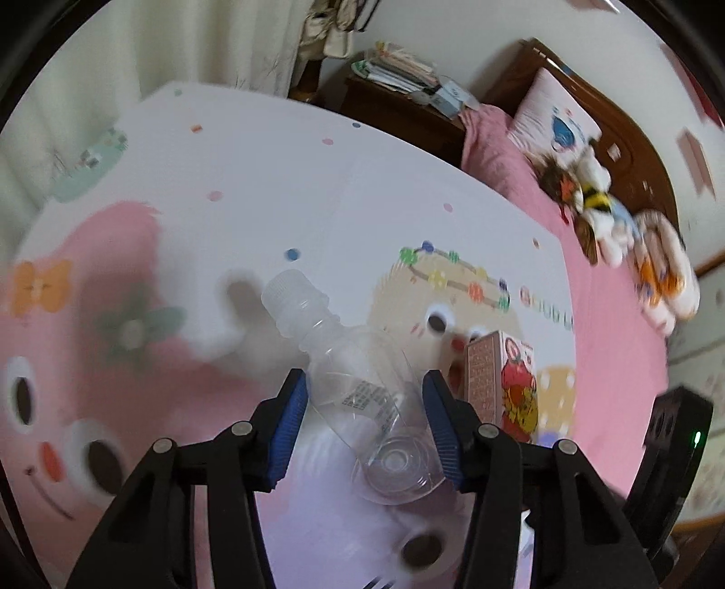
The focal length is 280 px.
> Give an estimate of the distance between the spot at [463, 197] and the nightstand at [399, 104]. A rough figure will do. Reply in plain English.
Straight line: 67 cm.
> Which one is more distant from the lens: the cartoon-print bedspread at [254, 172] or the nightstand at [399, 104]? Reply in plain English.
The nightstand, I'd say.
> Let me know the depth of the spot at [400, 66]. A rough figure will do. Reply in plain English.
About 65 cm from the camera.
